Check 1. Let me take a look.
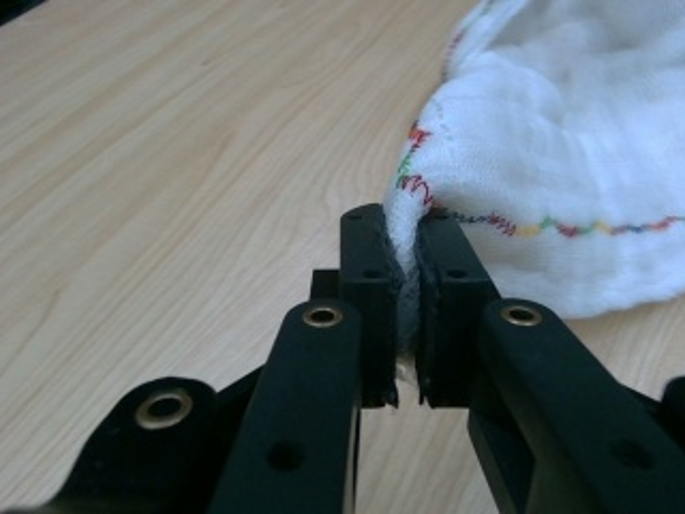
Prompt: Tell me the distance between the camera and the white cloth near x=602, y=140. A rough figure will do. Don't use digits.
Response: twenty-one centimetres

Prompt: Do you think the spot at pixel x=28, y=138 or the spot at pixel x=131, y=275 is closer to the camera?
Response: the spot at pixel x=131, y=275

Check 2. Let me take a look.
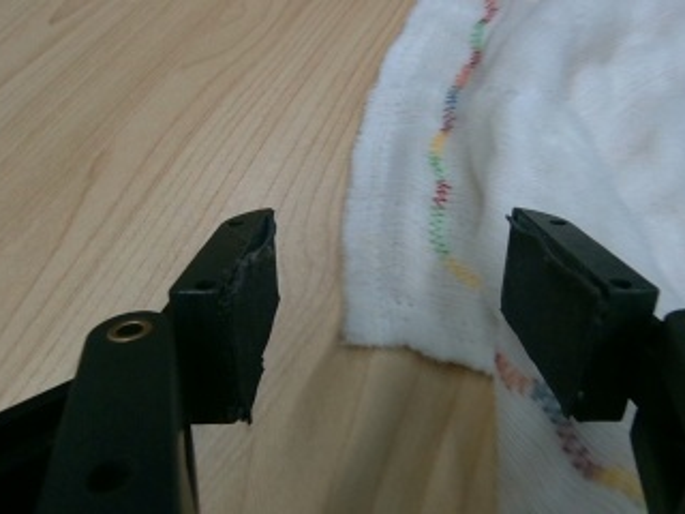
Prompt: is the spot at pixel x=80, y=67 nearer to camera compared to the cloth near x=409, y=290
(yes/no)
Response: no

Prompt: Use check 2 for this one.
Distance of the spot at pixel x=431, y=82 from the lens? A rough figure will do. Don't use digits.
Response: sixteen centimetres

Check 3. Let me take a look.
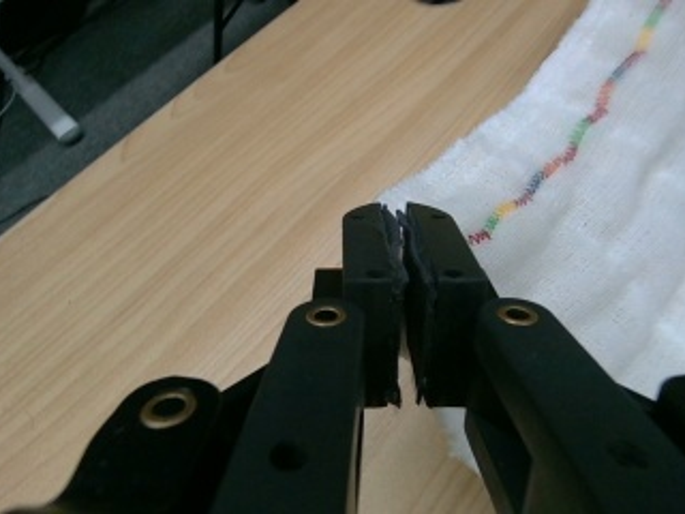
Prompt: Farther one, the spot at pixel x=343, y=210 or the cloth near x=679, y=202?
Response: the spot at pixel x=343, y=210

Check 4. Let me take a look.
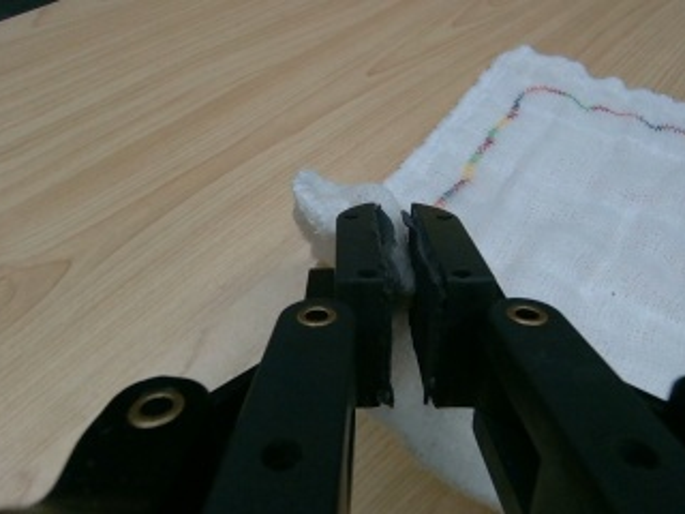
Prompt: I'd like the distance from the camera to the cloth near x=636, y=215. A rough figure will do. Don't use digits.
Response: twenty centimetres

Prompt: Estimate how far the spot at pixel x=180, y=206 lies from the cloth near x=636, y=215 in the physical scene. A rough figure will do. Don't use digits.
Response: twenty centimetres

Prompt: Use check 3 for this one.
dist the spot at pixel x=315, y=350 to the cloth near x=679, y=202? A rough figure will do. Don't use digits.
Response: eighteen centimetres

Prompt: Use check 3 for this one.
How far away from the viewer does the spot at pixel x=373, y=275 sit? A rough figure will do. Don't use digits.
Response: nine centimetres

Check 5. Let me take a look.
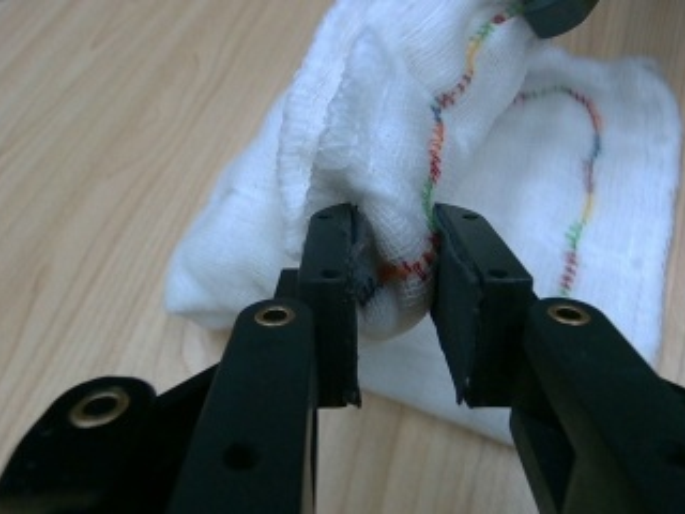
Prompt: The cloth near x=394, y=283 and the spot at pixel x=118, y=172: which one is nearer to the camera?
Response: the cloth near x=394, y=283

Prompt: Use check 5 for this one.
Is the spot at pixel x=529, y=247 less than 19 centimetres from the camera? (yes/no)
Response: yes

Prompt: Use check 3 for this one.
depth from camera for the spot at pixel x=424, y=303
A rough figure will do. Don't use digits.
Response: nine centimetres

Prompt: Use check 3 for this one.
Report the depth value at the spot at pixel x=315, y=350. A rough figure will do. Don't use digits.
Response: seven centimetres

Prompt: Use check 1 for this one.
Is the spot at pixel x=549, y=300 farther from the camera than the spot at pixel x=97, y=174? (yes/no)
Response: no

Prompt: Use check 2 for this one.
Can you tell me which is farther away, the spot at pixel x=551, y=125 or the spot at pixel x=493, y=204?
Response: the spot at pixel x=551, y=125

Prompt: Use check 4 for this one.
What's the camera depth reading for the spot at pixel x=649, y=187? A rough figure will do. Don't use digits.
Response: twenty-one centimetres

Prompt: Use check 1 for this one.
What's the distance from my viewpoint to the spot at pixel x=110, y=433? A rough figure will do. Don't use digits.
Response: six centimetres

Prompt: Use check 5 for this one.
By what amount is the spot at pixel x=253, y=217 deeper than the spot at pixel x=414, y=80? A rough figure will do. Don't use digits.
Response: four centimetres

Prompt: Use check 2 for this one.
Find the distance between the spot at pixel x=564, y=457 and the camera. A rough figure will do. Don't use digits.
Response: ten centimetres

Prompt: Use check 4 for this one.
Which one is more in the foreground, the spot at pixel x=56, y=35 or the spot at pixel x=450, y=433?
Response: the spot at pixel x=450, y=433

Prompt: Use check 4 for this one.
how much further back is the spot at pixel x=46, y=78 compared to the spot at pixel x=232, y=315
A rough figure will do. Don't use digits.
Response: eight centimetres

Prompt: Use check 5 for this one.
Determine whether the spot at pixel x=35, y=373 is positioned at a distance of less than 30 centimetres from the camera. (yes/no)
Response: yes

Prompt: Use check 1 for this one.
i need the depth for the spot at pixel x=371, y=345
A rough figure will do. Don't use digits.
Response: nine centimetres

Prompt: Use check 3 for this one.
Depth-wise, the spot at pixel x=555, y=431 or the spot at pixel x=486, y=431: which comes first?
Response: the spot at pixel x=555, y=431

